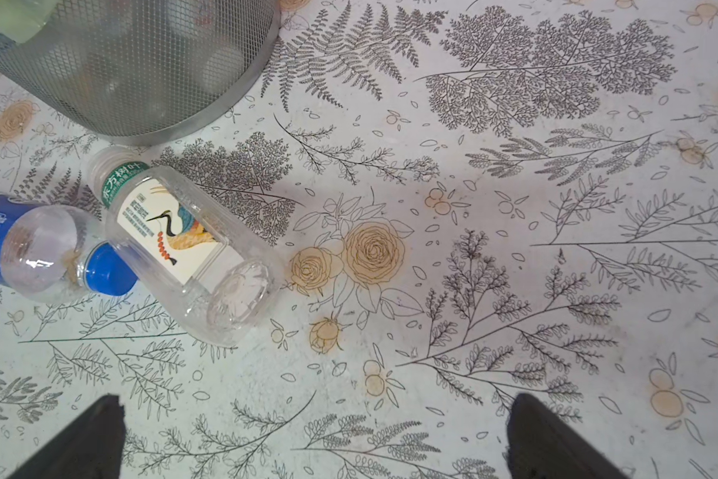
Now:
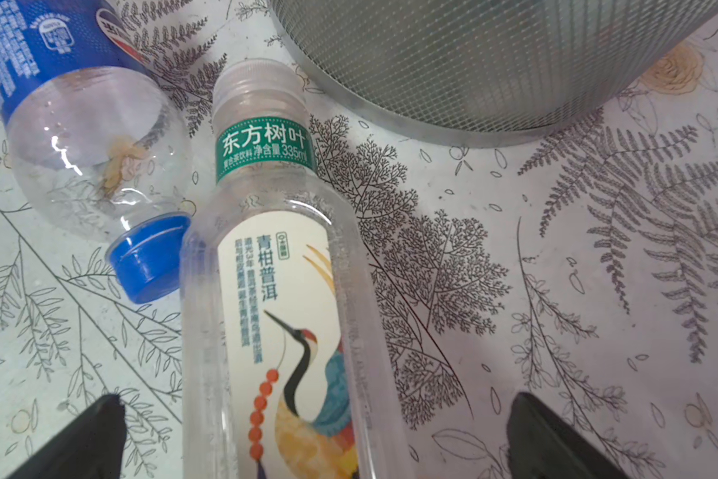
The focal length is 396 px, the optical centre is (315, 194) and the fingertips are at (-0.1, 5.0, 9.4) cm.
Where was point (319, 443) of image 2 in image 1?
[187, 234]
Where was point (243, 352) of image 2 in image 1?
[145, 238]
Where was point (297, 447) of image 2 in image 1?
[179, 242]
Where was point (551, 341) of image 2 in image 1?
[317, 147]
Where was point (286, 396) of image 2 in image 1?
[168, 234]
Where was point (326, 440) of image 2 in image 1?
[189, 231]
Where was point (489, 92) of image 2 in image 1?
[208, 75]
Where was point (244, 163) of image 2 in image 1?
[115, 193]
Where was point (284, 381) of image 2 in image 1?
[165, 231]
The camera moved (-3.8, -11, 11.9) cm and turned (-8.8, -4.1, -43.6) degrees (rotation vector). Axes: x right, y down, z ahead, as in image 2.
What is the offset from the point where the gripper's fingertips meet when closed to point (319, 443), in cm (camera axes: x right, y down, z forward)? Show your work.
Same point in image 1: (187, 234)
Lens distortion: small
Corrected for the turn = (187, 234) rotated by (8.8, 4.1, 43.6) degrees = (243, 90)
Shift in y = 90 − 443 = -353 px
Pixels from centre = 90 − 194 = -104 px
Depth = (focal length × move down − pixels from centre × move ahead) / shift = (396 × (-11) − (-104) × 11.9) / (-353) = (-4356 − (-1237.6)) / (-353) = -3118.4 / (-353) = 8.8 cm
Right of the camera ≈ 0.1 cm
Down from the camera ≈ 5.2 cm
From the fingertips = (right, down, depth) − fingertips = (0.1, 5.2, 8.8) − (-0.1, 5.0, 9.4) = (0.2, 0.2, -0.6) cm
Between the fingers? yes
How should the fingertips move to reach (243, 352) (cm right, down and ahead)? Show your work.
Same point in image 1: (145, 238)
Lens distortion: small
Corrected for the turn = (145, 238) rotated by (8.8, 4.1, 43.6) degrees = (211, 64)
Shift in y = 64 − 352 = -288 px
Pixels from centre = 64 − 194 = -130 px
Depth = (focal length × move down − pixels from centre × move ahead) / shift = (396 × (-11) − (-130) × 11.9) / (-288) = (-4356 − (-1547)) / (-288) = -2809 / (-288) = 9.8 cm
Right of the camera ≈ -1.8 cm
Down from the camera ≈ 3.6 cm
From the fingertips = (right, down, depth) − fingertips = (-1.8, 3.6, 9.8) − (-0.1, 5.0, 9.4) = (-1.7, -1.4, 0.4) cm
Between the fingers? maybe
